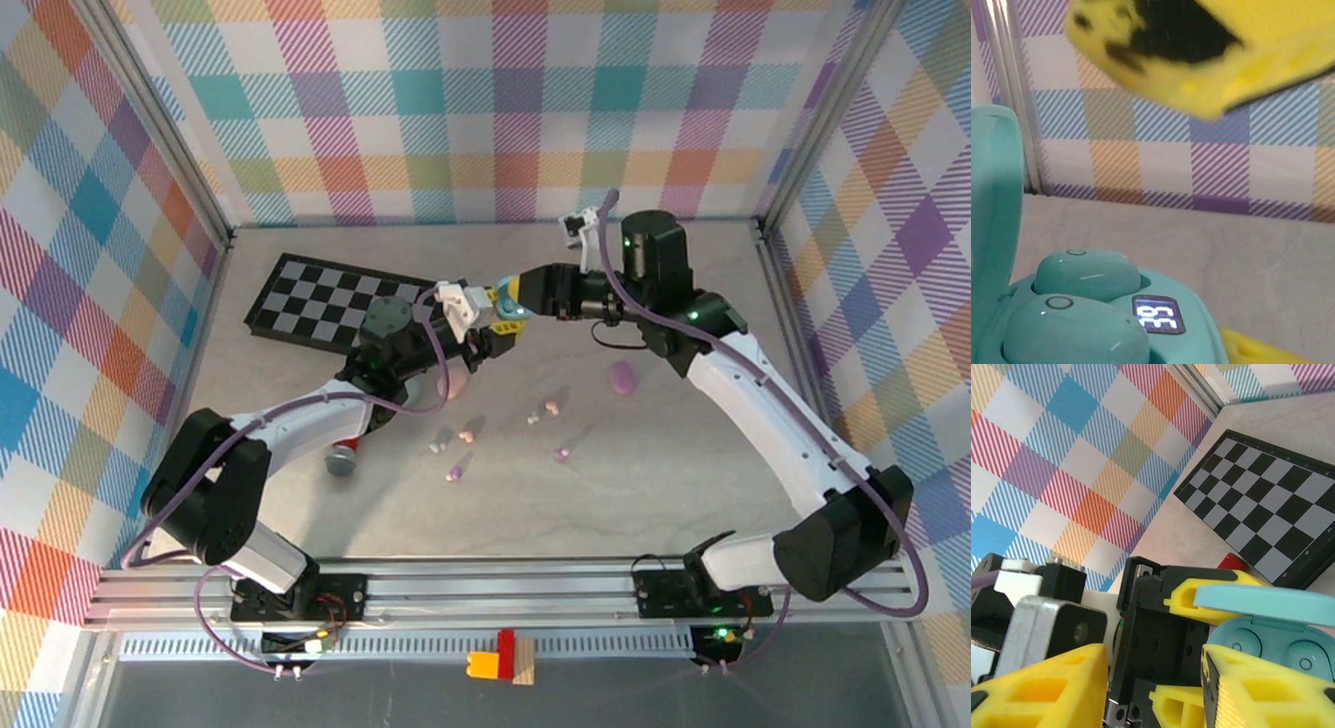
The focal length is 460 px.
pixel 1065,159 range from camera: 0.812 m
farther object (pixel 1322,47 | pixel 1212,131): pixel 1212,131
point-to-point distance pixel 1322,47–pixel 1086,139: 0.711 m
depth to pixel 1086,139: 0.781 m
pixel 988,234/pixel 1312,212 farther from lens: pixel 1312,212
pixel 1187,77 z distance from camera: 0.068 m
